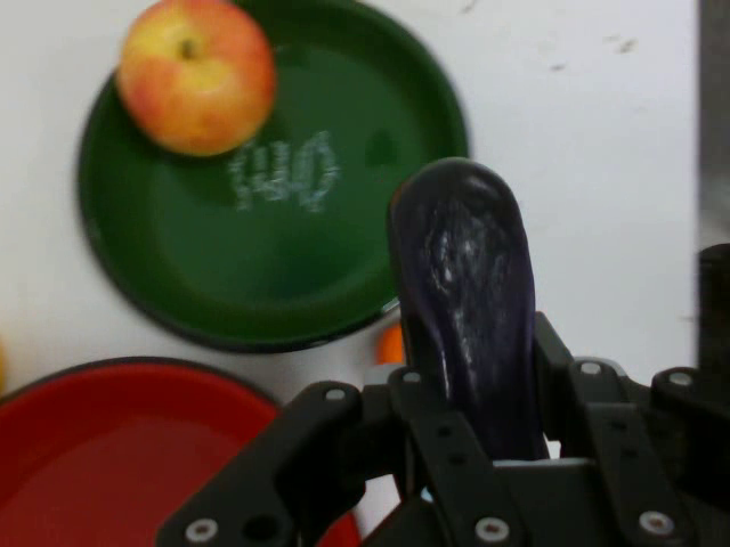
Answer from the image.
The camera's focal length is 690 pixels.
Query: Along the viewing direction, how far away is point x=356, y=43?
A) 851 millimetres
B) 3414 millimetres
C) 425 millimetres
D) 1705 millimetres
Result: C
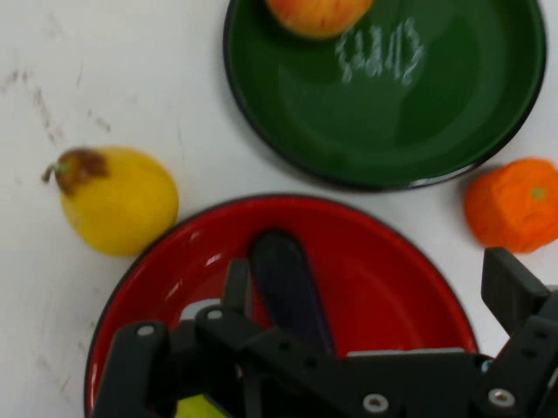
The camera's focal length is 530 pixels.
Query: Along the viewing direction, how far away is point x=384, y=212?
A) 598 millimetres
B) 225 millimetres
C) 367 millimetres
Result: C
